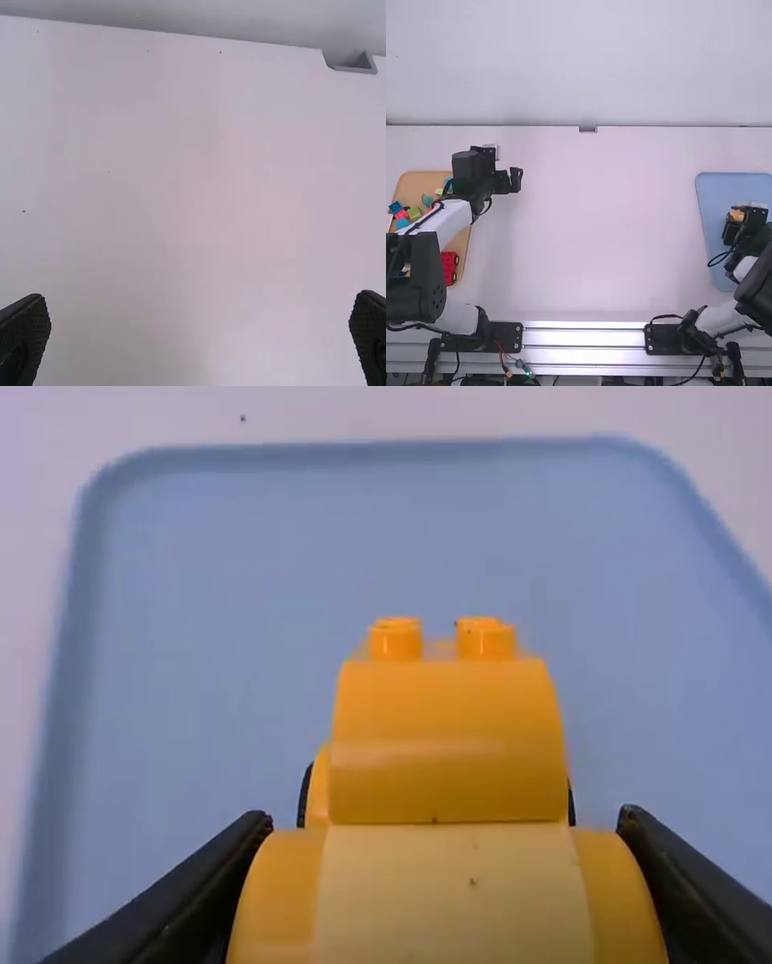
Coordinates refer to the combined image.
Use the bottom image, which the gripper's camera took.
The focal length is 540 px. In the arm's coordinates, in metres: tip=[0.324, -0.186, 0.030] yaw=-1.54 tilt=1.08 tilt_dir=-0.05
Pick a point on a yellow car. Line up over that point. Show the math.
Yellow car: at (448, 740)
Going straight down, the gripper lands at: (442, 838)
Error right in the image ≈ -0.003 m
Error up in the image ≈ 0.006 m
Image right, in the arm's axes = (cos(yaw), sin(yaw)) = (cos(-1.54), sin(-1.54)) = (0.031, -1.000)
Image up, in the arm's axes = (-sin(yaw), cos(yaw)) = (1.000, 0.031)
Move = error right × image right + error up × image up = -0.003 × (0.031, -1.000) + 0.006 × (1.000, 0.031) = (0.006, 0.003) m
Goal = tip + move = (0.324, -0.186) + (0.006, 0.003) = (0.330, -0.183) m
Distance to move = √(0.006² + 0.003²) = 0.007 m
Already lined up (within 0.02 m)? 0.007 < 0.02, so yes
